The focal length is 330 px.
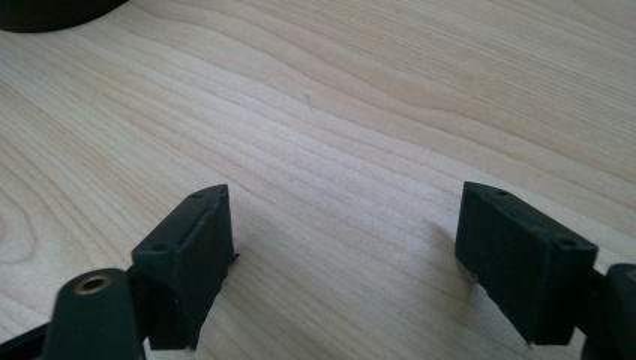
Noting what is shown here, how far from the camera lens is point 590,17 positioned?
0.543 ft

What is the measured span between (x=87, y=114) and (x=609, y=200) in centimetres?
20.2

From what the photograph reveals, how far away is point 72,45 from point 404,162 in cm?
16.3

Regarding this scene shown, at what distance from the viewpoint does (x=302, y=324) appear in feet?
0.311

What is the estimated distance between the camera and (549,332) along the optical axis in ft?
0.211

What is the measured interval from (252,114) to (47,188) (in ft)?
0.258

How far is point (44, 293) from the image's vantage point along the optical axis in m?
0.099

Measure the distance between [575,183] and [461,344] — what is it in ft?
0.245

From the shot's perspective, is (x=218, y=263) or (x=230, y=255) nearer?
(x=218, y=263)

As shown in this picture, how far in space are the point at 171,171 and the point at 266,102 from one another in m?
0.047

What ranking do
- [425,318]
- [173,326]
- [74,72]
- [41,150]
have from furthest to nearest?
[74,72] → [41,150] → [425,318] → [173,326]

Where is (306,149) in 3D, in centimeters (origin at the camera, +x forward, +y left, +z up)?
(12.5, 0.4, 1.2)

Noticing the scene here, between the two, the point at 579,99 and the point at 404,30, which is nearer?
the point at 579,99

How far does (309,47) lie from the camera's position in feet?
0.504

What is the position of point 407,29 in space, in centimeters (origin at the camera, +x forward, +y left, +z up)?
(16.0, -4.4, 7.4)

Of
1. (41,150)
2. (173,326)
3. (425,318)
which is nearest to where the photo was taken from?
(173,326)

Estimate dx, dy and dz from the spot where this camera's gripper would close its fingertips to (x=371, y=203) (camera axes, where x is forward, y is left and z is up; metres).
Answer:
(0.002, -0.010, -0.002)

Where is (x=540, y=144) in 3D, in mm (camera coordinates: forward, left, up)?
(126, -87, 14)

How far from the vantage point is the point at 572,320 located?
63 millimetres

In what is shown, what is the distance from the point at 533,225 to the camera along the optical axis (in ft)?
0.217

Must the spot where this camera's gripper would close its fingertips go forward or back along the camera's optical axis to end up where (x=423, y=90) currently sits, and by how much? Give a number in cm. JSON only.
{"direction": "forward", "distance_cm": 2.8}

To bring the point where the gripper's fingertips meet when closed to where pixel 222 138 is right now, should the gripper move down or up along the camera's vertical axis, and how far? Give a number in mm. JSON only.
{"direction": "up", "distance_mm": 23}

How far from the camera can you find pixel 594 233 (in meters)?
0.109

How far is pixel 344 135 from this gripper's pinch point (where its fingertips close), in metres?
0.028

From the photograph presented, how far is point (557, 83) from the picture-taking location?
0.468ft
